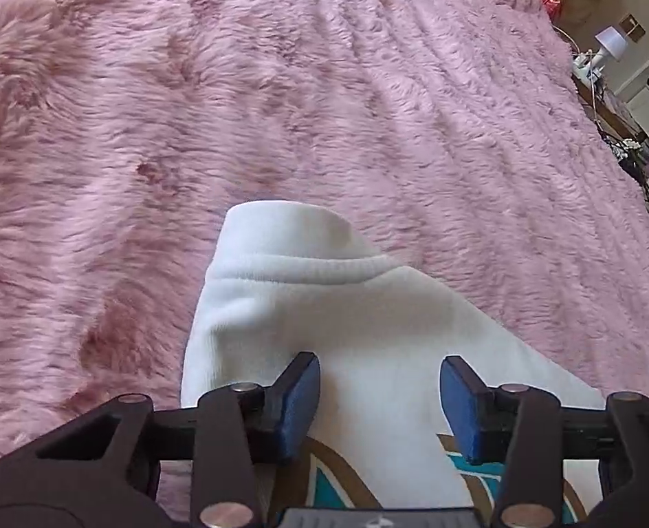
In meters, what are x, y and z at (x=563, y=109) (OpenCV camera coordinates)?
(0.416, -0.271, 0.803)

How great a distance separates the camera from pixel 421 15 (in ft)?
2.070

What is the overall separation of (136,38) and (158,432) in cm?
19.4

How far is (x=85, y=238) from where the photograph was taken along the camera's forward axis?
0.472 ft

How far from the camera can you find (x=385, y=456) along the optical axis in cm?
14.0

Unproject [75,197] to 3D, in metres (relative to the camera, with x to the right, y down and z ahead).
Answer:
(-0.080, -0.020, 0.149)

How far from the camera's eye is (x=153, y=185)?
17.3 centimetres

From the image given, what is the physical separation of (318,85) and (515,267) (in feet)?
0.542

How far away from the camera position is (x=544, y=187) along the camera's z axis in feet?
1.390

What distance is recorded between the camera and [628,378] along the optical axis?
12.44 inches

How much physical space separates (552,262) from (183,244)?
0.277 m

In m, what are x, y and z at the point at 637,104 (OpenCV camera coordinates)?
(1.670, -0.857, 2.292)

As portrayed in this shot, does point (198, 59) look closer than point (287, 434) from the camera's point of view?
No

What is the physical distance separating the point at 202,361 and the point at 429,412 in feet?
0.242

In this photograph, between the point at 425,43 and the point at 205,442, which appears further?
the point at 425,43

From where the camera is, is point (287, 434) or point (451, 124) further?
point (451, 124)

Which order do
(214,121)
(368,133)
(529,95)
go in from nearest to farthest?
(214,121), (368,133), (529,95)

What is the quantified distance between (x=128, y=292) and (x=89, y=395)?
0.035 m

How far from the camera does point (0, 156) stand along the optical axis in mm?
138

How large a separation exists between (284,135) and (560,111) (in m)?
0.717

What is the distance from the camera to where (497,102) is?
0.527 m

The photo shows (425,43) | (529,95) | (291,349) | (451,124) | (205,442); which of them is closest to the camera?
(205,442)

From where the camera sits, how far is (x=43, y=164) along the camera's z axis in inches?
5.84
